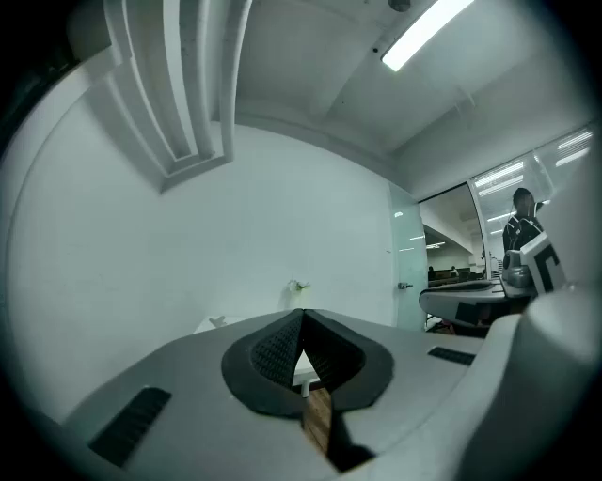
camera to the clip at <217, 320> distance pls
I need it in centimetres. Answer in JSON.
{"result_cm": 74.7}
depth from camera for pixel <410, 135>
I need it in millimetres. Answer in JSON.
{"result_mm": 1807}
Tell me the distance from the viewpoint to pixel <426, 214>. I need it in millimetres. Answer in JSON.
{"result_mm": 2176}
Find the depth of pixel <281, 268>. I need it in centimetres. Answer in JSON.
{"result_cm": 106.7}
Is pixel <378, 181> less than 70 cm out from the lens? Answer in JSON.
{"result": false}
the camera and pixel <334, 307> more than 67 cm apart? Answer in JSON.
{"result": true}
